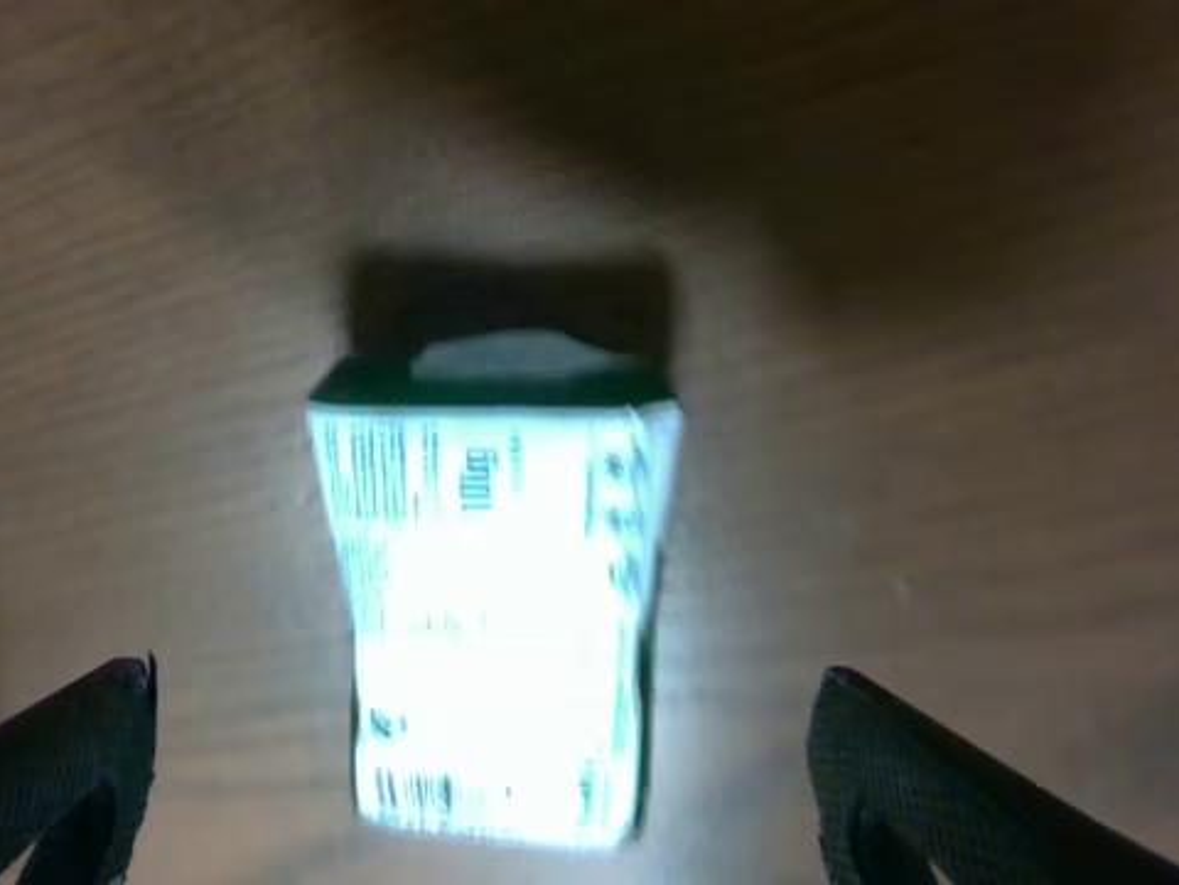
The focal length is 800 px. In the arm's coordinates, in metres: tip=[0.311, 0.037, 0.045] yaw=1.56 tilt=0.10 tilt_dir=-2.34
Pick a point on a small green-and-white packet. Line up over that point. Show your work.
Small green-and-white packet: at (492, 603)
Going straight down, the gripper lands at: (493, 597)
Offset right in the picture ≈ 0.000 m
Offset up in the picture ≈ -0.002 m
Picture right, in the arm's axes = (cos(yaw), sin(yaw)) = (cos(1.56), sin(1.56)) = (0.011, 1.000)
Picture up, in the arm's axes = (-sin(yaw), cos(yaw)) = (-1.000, 0.011)
Move = offset right * picture right + offset up * picture up = 0.000 * (0.011, 1.000) + (-0.002) * (-1.000, 0.011) = (0.002, 0.000) m
New position = tip + move = (0.311, 0.037) + (0.002, 0.000) = (0.313, 0.037) m
Length of the move = sqrt(0.002^2 + 0.000^2) = 0.002 m
Already lined up (within 0.02 m)? 0.002 < 0.02, so yes
